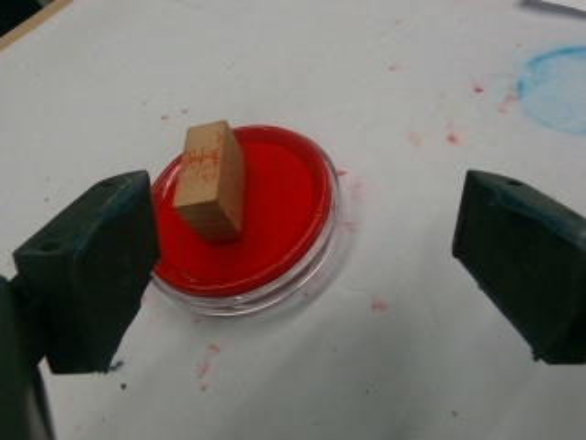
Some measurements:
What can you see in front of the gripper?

A small block, a round red dish, and a white surface with red and blue marks

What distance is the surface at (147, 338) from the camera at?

143 mm

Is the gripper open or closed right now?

Open

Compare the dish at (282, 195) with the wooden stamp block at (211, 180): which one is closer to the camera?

the wooden stamp block

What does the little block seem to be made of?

Wood

